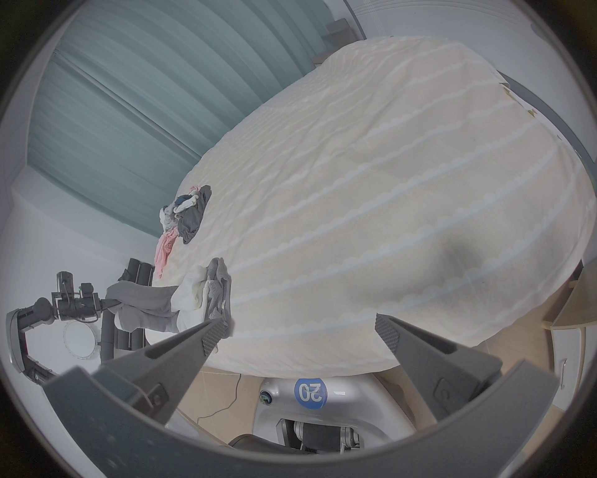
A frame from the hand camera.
Question: How far apart are the surface at <170, 133> and the surface at <196, 218> in real space, point to point?
[A] 59.6 cm [B] 128.9 cm [C] 278.6 cm
Answer: B

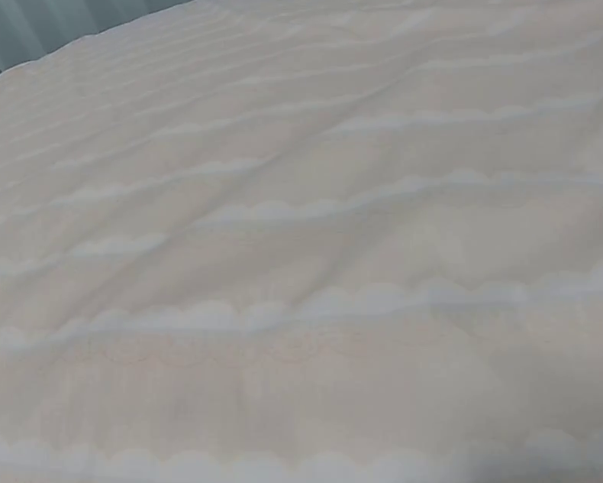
Question: How far apart are the surface at <119, 467> and the surface at <57, 213> in real space, point to point?
[A] 24.8 cm [B] 14.9 cm
Answer: A

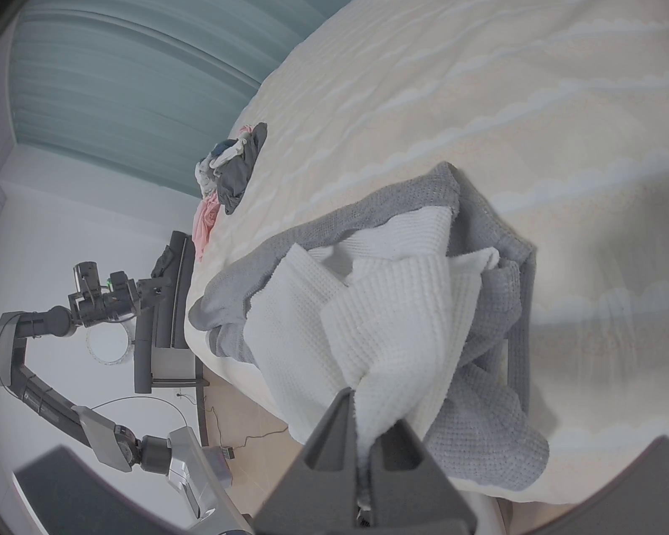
Question: How far apart are the surface at <161, 244> and the surface at <446, 227> in real space, point to point?
[A] 162.8 cm [B] 280.7 cm
Answer: B

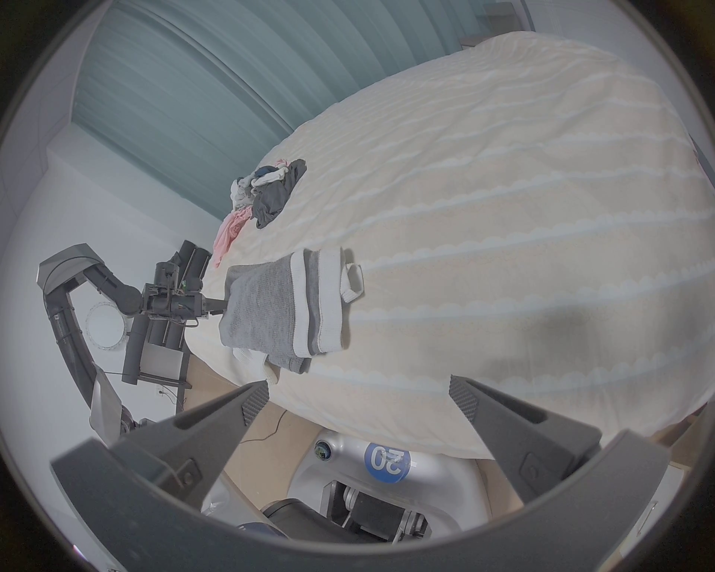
Question: How far apart are the surface at <379, 119> and the surface at <399, 229> in real space, point to point?
[A] 13.8 cm [B] 7.4 cm [C] 48.3 cm [D] 25.8 cm
Answer: C

